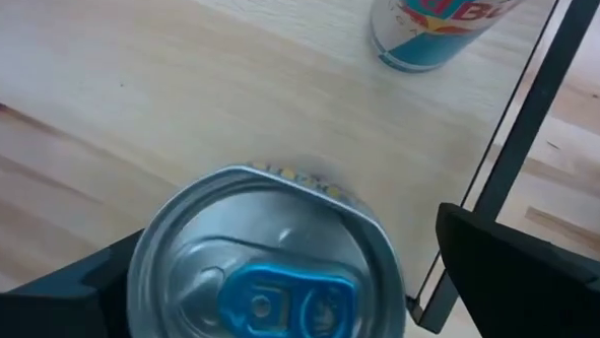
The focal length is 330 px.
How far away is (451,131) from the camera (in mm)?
191

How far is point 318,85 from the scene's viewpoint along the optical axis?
19.7cm

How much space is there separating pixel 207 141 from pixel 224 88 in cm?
3.4

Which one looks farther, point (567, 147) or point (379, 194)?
point (567, 147)

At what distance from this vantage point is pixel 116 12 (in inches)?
8.21

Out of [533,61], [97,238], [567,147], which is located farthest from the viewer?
[97,238]

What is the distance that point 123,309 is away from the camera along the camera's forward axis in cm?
6.5

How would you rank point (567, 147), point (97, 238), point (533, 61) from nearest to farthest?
point (533, 61), point (567, 147), point (97, 238)

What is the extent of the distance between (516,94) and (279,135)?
13.7cm

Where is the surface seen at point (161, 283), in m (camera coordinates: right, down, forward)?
(-0.028, 0.023, 0.066)

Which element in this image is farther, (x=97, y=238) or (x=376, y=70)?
(x=97, y=238)

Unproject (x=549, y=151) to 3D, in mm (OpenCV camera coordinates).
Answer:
(244, -17, 325)

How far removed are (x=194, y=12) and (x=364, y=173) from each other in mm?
144

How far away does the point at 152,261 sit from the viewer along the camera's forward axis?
0.218 feet

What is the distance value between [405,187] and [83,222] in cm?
35.5

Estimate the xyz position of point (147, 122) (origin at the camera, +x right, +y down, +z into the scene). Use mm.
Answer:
(-97, -30, 209)

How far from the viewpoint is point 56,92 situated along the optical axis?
21.2cm

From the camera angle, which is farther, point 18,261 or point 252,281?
point 18,261

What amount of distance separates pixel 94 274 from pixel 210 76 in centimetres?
16.2

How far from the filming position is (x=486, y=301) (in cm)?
8.4

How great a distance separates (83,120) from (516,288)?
0.788 ft

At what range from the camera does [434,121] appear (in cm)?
19.2

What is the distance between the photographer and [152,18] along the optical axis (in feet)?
0.676
